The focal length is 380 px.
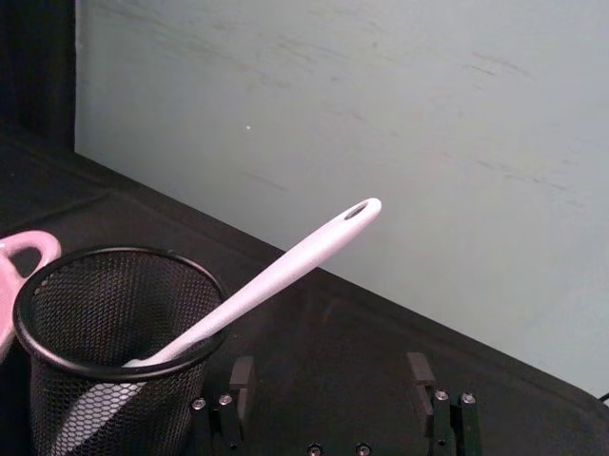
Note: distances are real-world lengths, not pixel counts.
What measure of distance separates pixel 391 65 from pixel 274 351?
51.2 centimetres

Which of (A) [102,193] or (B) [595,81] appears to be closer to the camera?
(A) [102,193]

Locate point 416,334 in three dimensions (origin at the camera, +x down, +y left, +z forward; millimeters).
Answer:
(111, -117, 390)

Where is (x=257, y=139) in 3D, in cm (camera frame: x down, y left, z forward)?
(-17.7, 9.2, 73.9)

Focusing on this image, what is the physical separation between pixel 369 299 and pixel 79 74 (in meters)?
0.810

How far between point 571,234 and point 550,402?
1.221ft

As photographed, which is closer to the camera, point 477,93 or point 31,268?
point 31,268

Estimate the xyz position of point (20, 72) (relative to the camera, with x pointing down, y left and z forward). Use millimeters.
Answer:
(-315, 570, 748)

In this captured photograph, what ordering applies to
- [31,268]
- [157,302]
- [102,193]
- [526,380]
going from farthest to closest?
[102,193] > [526,380] > [31,268] > [157,302]

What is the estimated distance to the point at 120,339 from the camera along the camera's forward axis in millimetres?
220

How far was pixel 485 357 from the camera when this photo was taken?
394 mm

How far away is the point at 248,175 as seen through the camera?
77.3 centimetres

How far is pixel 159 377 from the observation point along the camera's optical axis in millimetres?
144

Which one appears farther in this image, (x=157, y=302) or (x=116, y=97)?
(x=116, y=97)

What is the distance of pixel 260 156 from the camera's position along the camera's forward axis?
2.463 ft

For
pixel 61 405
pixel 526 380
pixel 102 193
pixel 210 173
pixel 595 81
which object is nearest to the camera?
pixel 61 405

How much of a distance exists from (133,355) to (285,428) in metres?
0.118

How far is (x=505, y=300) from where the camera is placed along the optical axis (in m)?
0.706

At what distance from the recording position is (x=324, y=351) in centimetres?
33.5

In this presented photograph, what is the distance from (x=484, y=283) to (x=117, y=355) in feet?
2.178

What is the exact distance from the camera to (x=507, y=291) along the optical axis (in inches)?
27.50

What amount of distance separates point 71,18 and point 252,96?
15.60 inches

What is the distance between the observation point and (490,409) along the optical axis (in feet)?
1.112
